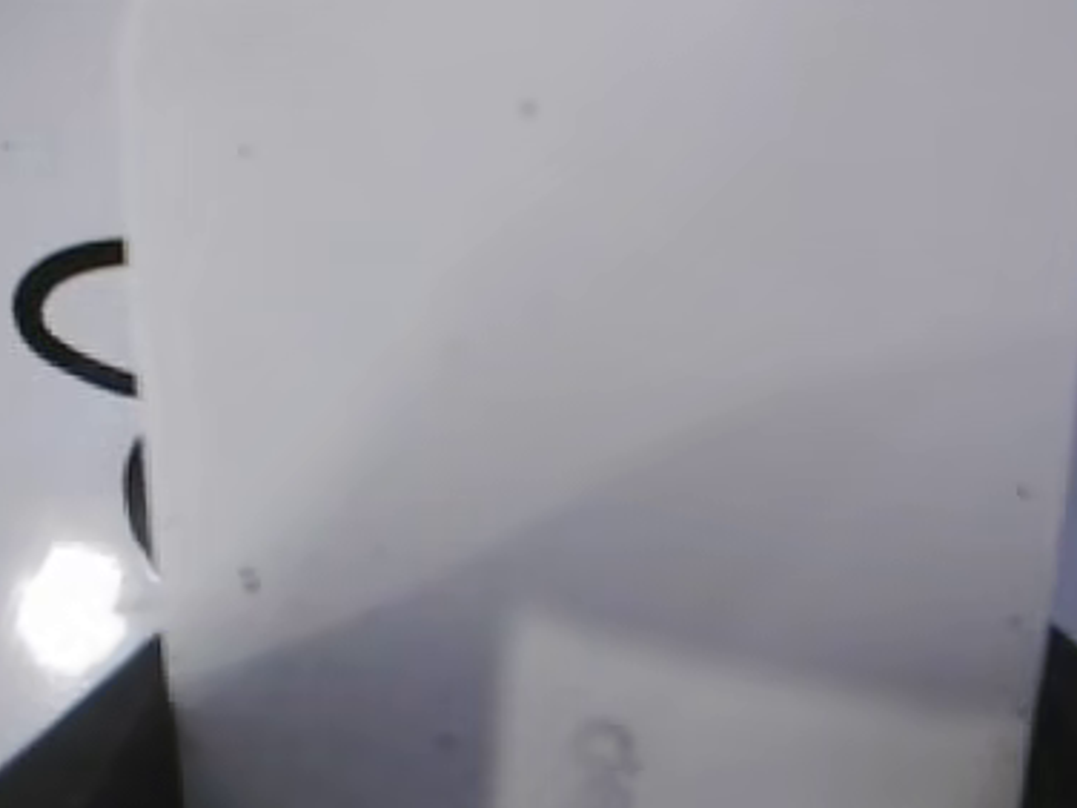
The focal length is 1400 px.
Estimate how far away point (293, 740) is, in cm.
10.0
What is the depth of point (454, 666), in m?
0.099
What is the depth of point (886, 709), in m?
0.100
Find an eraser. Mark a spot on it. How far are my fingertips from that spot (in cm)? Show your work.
Where the fingertips would meet: pixel (597, 692), depth: about 12.1 cm
Eraser: pixel (605, 336), depth: about 9.3 cm
Forward = object depth - fingertip depth = 9.3 - 12.1 = -2.8 cm
Right of the fingertips: about 0.1 cm
Down from the fingertips: about -2.9 cm
Straight-line distance = sqrt(forward^2 + right^2 + down^2) = sqrt((-2.8)^2 + 0.1^2 + (-2.9)^2) = 4.0 cm
